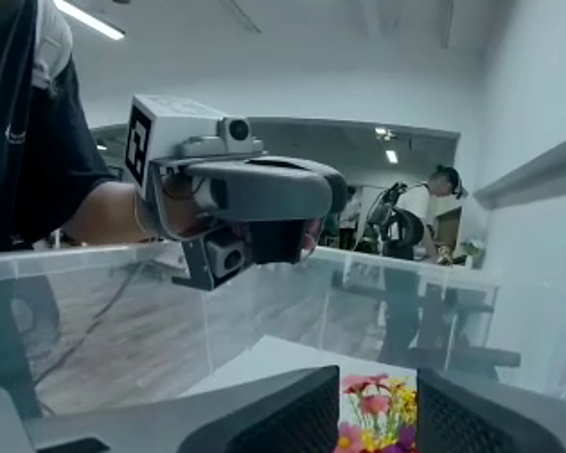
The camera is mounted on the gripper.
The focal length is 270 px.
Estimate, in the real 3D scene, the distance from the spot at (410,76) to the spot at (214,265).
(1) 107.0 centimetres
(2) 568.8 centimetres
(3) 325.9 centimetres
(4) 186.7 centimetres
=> 3
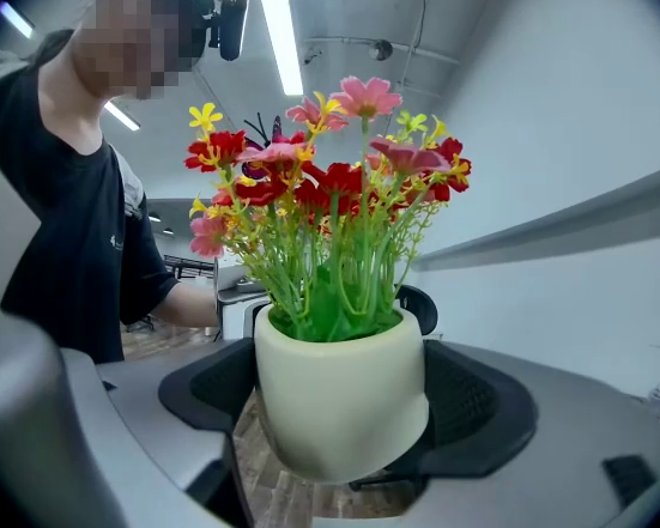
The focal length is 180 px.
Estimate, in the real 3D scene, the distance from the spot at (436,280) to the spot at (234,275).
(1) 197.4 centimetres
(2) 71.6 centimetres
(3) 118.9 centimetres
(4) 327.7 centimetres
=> 1
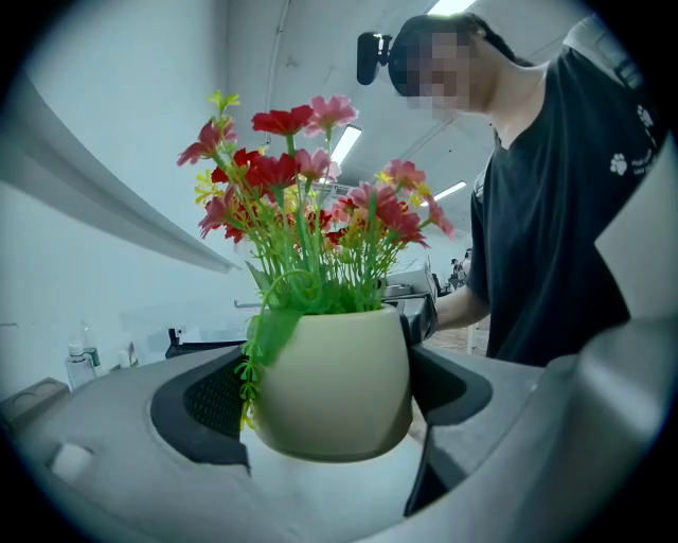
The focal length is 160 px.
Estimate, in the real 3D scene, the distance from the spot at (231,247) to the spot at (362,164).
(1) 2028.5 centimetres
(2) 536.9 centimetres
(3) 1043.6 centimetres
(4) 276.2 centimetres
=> 4
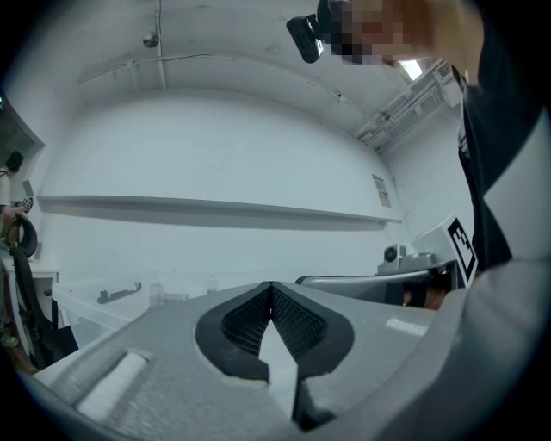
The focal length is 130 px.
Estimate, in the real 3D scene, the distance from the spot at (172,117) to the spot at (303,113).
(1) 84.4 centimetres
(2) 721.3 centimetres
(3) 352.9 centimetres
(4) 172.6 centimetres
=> 4
